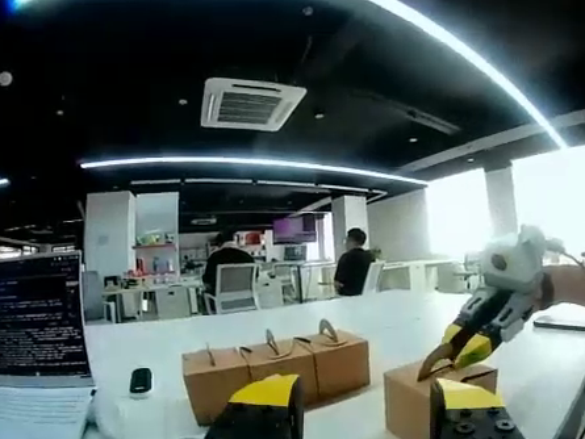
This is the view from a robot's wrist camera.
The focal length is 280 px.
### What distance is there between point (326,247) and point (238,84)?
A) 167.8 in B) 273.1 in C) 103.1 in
A) 167.8 in

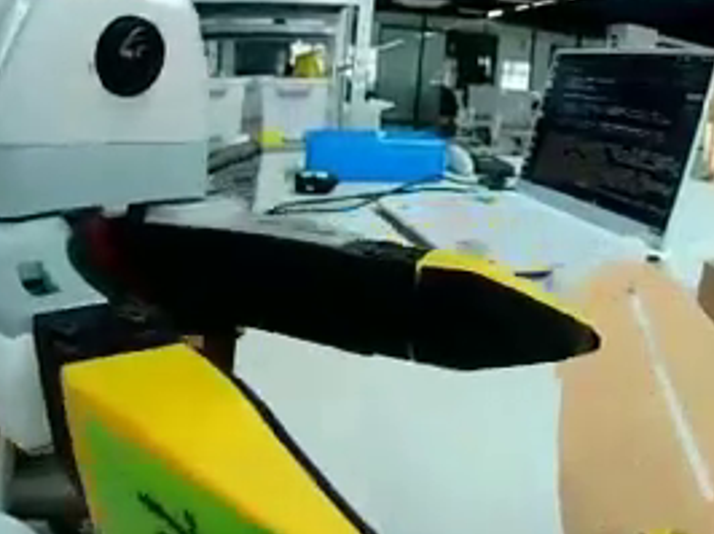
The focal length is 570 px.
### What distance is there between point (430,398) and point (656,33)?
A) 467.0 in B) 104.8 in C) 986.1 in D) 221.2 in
D) 221.2 in

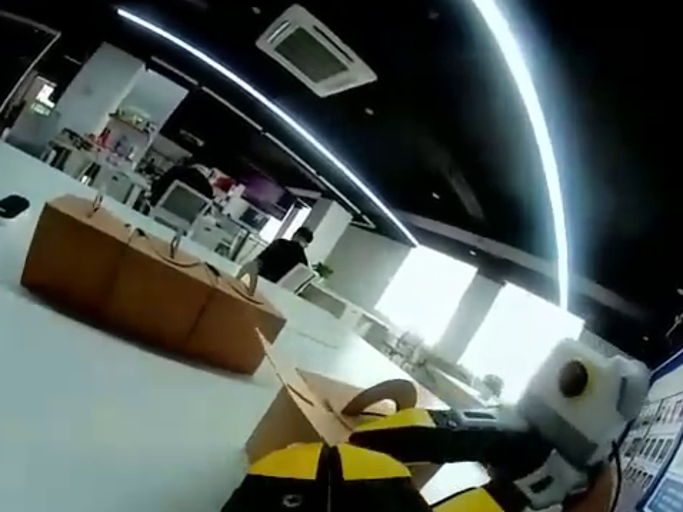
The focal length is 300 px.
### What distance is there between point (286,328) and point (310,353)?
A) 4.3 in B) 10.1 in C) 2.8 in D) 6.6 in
A) 4.3 in

